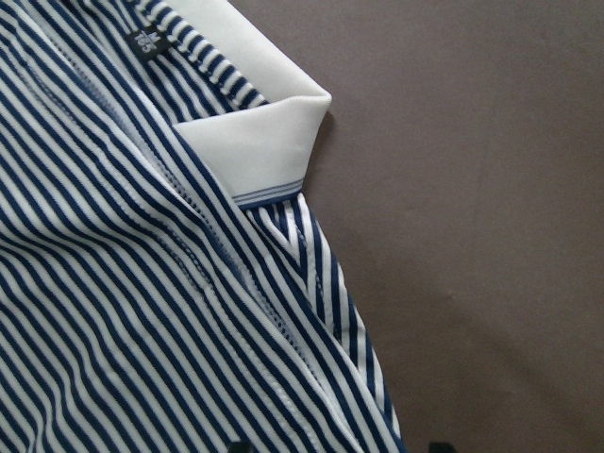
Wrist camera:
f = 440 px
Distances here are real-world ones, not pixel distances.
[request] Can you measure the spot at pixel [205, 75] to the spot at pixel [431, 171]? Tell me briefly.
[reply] 10.2 cm or so.
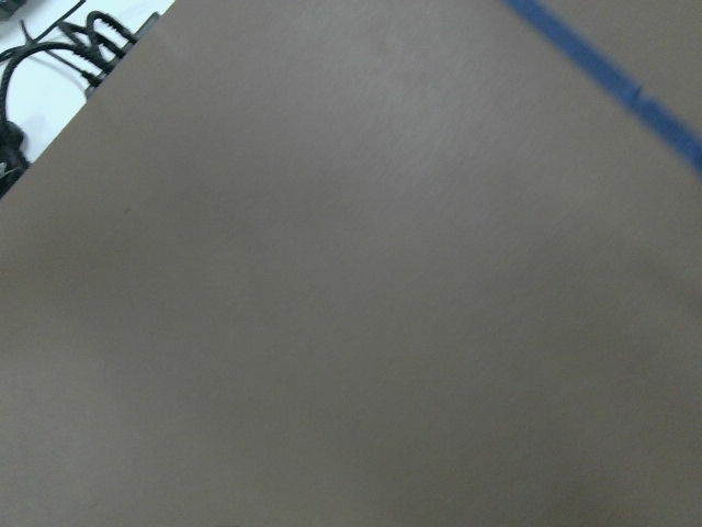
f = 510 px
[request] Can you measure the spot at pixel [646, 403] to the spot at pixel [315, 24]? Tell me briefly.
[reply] 23.6 cm or so.
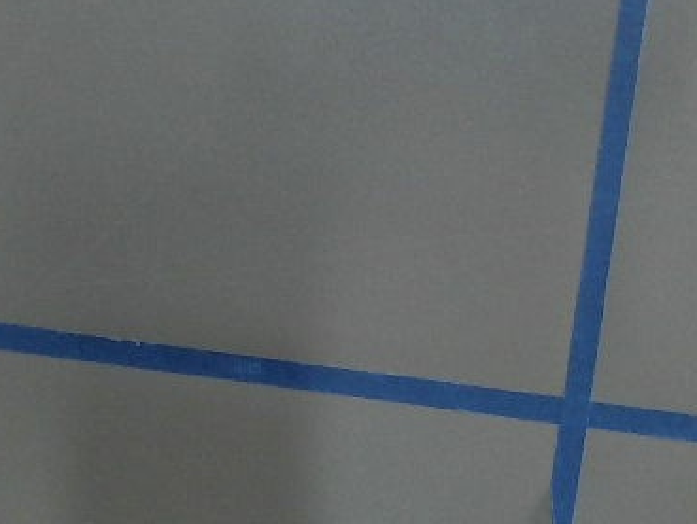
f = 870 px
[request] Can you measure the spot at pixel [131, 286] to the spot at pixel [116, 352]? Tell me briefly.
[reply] 2.5 cm or so.
